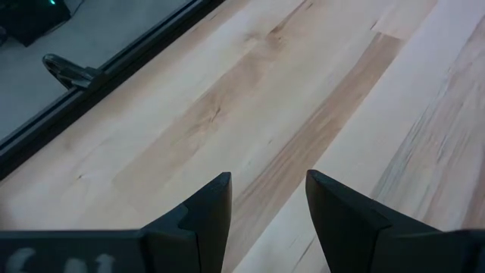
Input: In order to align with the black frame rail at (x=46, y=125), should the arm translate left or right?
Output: Left.
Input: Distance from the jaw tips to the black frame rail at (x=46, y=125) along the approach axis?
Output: 139 mm.
